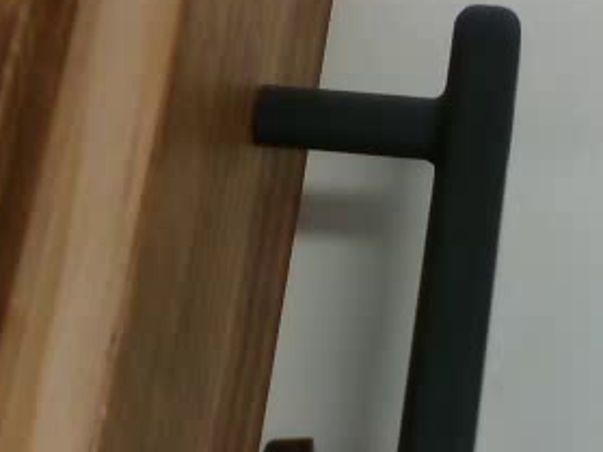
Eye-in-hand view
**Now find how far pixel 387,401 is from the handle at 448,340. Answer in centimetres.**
about 5.8 cm

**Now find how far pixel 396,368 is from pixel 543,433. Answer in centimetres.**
about 3.8 cm

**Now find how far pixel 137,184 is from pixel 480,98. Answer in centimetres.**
about 8.5 cm

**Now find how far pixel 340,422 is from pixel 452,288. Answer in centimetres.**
about 6.4 cm

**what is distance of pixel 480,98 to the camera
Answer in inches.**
about 10.4 in

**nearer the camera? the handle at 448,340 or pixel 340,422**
the handle at 448,340

